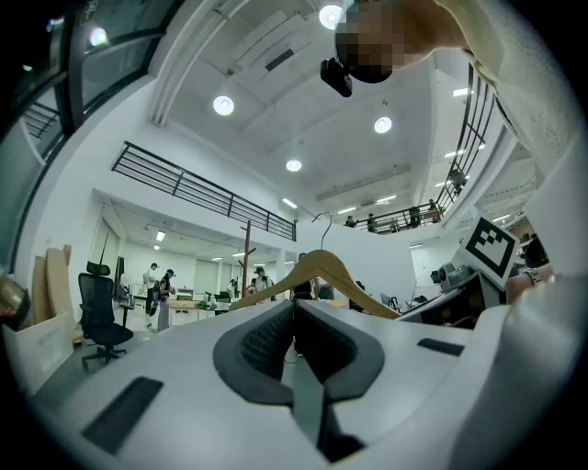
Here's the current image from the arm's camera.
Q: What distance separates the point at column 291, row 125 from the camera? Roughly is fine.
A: 4.0 m
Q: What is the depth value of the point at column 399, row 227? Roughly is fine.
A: 5.5 m
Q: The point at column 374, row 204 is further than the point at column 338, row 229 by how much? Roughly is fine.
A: 2.2 m
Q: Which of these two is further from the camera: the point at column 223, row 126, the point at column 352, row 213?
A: The point at column 352, row 213
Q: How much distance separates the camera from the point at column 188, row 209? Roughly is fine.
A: 2.8 m
